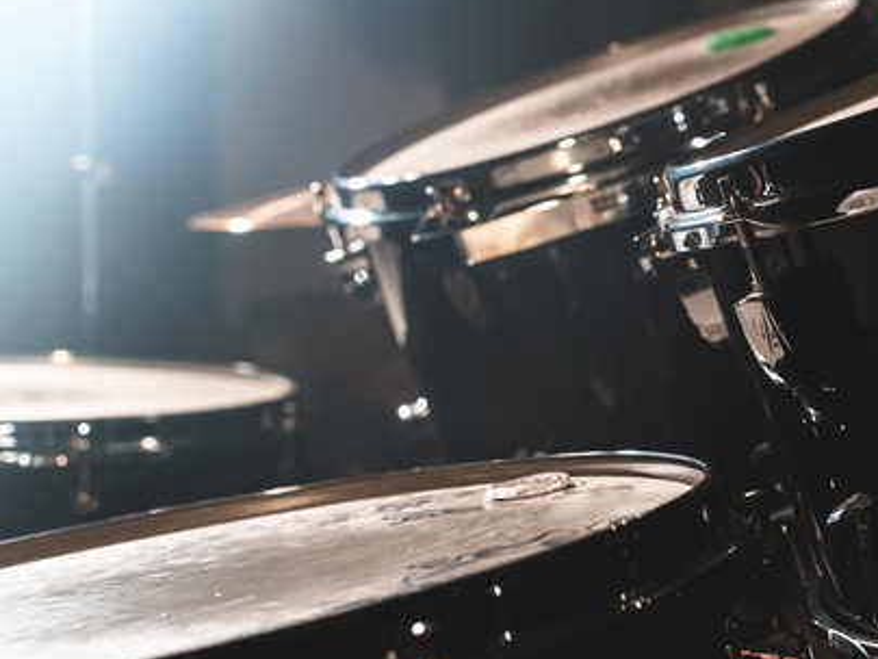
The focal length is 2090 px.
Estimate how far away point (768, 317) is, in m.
0.869
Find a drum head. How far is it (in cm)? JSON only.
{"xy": [616, 87], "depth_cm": 127.5}
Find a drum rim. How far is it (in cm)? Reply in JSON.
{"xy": [605, 172], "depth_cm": 105.8}
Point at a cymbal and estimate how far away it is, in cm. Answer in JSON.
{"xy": [261, 213], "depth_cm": 142.2}
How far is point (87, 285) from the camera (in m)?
1.910
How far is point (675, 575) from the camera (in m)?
0.771
